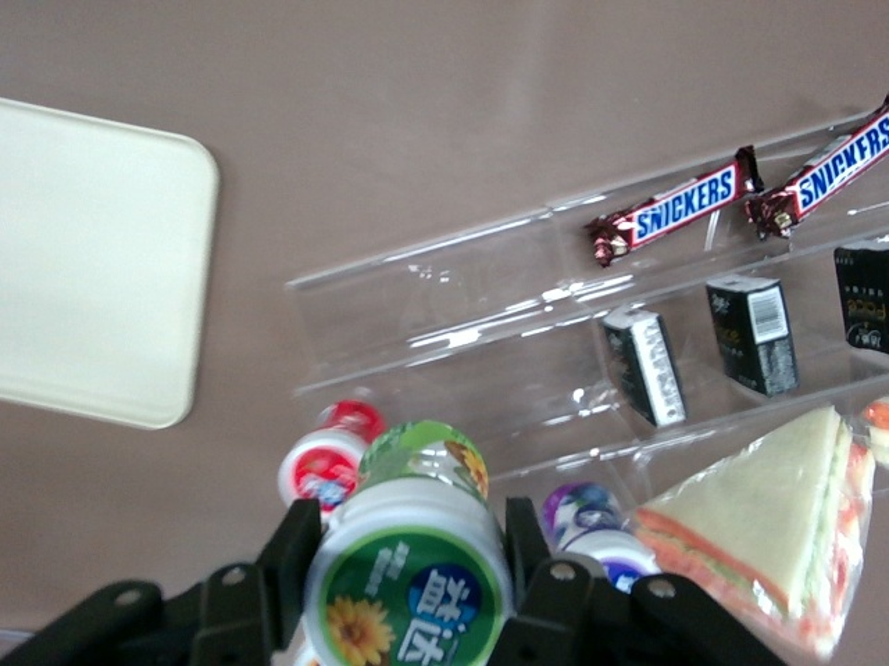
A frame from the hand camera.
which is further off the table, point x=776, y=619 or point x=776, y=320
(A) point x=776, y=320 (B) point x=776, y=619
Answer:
(B) point x=776, y=619
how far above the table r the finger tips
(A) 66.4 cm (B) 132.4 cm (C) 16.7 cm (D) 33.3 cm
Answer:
(D) 33.3 cm
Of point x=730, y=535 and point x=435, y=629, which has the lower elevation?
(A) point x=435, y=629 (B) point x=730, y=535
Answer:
(B) point x=730, y=535
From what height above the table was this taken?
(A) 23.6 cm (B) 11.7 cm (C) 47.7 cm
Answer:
(C) 47.7 cm
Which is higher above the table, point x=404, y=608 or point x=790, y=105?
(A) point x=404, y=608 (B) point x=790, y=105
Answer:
(A) point x=404, y=608
